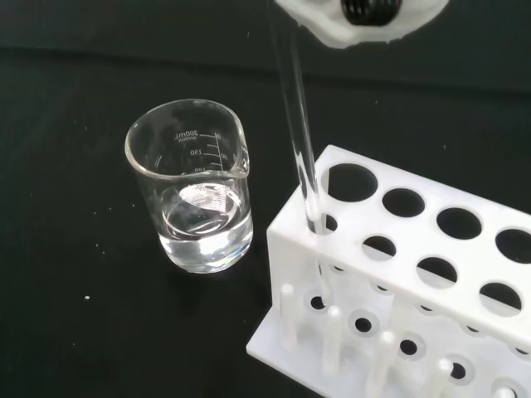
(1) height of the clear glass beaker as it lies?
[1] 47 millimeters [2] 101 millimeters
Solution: [2]
